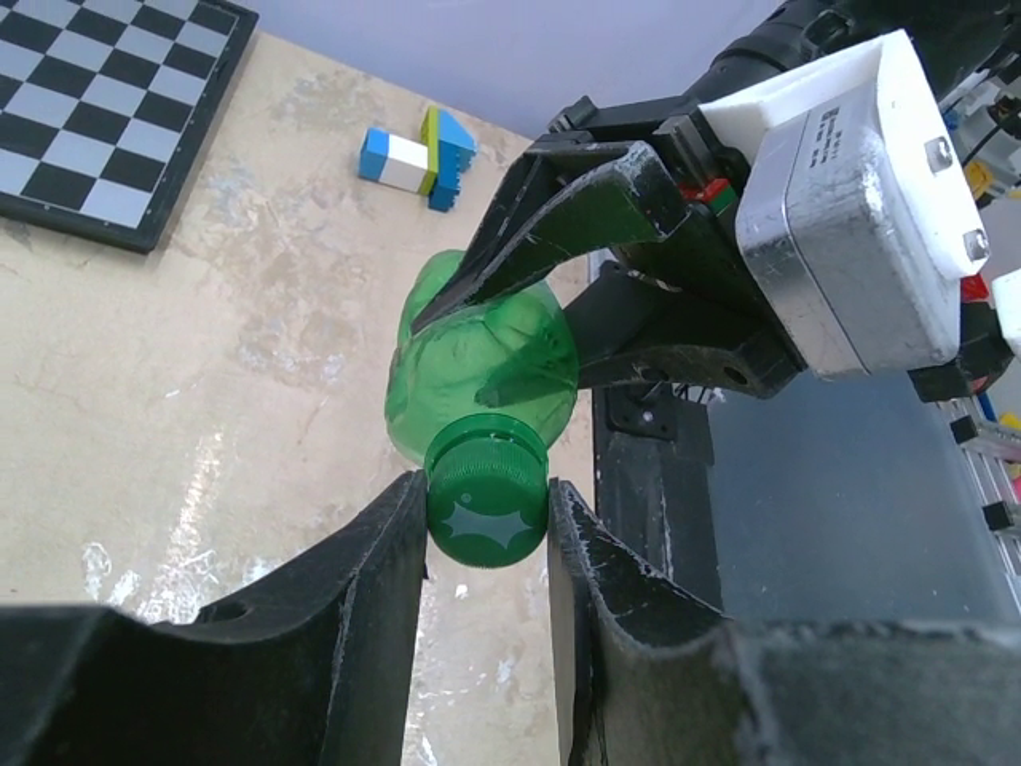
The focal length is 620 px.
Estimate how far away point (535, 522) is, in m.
0.139
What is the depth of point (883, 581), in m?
0.591
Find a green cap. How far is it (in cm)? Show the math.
Position in the image: (487, 463)
Edge pixels: (486, 414), (486, 567)
Span in the image = 567 - 414 = 153 px
True span ≈ 3.6 cm
Depth = focal length · true span / span in the image = 620 · 3.6 / 153 = 14.6 cm
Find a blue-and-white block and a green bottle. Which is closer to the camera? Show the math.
Blue-and-white block: at (391, 160), depth ≈ 56.5 cm
Green bottle: at (484, 383), depth ≈ 17.0 cm
Compare the depths: 17.0 < 56.5
Closer: green bottle
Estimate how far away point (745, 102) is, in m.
0.134
